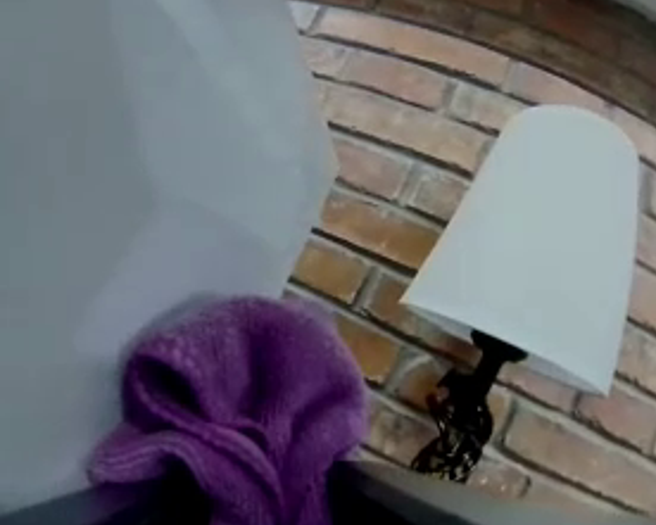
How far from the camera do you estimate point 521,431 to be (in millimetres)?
331

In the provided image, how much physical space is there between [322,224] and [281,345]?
0.298 meters

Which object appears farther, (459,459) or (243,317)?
(459,459)

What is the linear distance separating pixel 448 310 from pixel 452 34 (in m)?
0.367

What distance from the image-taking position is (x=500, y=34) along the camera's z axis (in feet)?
1.292

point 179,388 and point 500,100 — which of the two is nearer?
point 179,388

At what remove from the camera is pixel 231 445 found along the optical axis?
78 mm

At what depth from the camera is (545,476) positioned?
1.049 ft

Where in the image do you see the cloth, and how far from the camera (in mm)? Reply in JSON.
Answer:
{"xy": [253, 502], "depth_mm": 76}

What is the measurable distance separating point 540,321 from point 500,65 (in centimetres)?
34.1

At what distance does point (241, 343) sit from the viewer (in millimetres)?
90

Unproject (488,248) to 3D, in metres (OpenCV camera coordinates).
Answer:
(0.100, -0.009, 0.220)

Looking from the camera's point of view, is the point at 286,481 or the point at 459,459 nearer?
the point at 286,481

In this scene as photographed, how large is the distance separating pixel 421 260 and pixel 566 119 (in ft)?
0.601

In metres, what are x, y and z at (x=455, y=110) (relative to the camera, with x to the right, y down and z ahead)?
(0.144, -0.169, 0.387)

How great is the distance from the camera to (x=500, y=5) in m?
0.399

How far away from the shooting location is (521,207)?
0.726ft

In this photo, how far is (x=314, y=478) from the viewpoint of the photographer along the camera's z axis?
86mm
